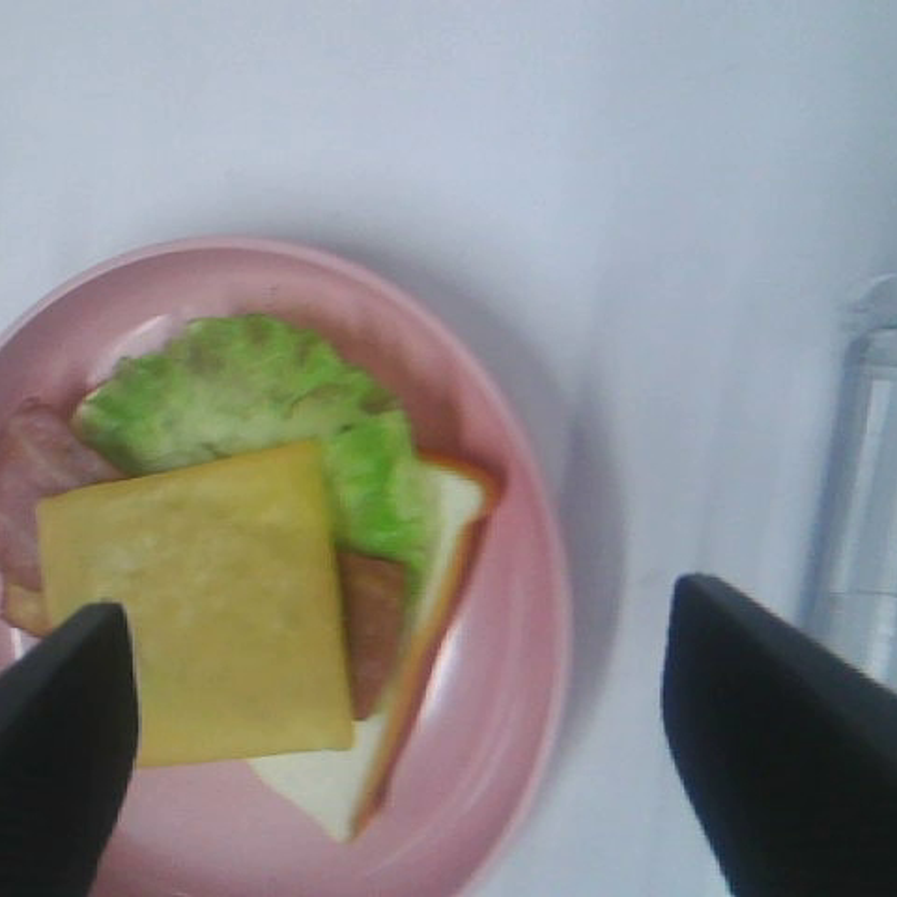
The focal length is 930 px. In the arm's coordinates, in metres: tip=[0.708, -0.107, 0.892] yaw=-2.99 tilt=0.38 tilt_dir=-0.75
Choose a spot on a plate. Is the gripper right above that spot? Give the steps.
Plate: at (204, 830)
Where the gripper would land: (485, 501)
Gap right in the image ≈ -0.086 m
Gap up in the image ≈ -0.109 m
Image right, in the arm's axes = (cos(yaw), sin(yaw)) = (cos(-2.99), sin(-2.99)) = (-0.989, -0.151)
Image up, in the arm's axes = (-sin(yaw), cos(yaw)) = (0.151, -0.989)
Move = gap right × image right + gap up × image up = -0.086 × (-0.989, -0.151) + (-0.109) × (0.151, -0.989) = (0.069, 0.121) m
New position = tip + move = (0.708, -0.107) + (0.069, 0.121) = (0.777, 0.014) m
Distance to move = √(0.069² + 0.121²) = 0.139 m
Lined up (within 0.02 m)? 0.139 ≥ 0.02, so no
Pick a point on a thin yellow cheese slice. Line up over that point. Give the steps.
Thin yellow cheese slice: at (213, 552)
Where the gripper would land: (485, 501)
Gap right in the image ≈ -0.073 m
Gap up in the image ≈ -0.016 m
Image right, in the arm's axes = (cos(yaw), sin(yaw)) = (cos(-2.99), sin(-2.99)) = (-0.989, -0.151)
Image up, in the arm's axes = (-sin(yaw), cos(yaw)) = (0.151, -0.989)
Move = gap right × image right + gap up × image up = -0.073 × (-0.989, -0.151) + (-0.016) × (0.151, -0.989) = (0.070, 0.027) m
New position = tip + move = (0.708, -0.107) + (0.070, 0.027) = (0.778, -0.080) m
Distance to move = √(0.070² + 0.027²) = 0.075 m
Lined up before moving (within 0.02 m)? 0.075 ≥ 0.02, so no
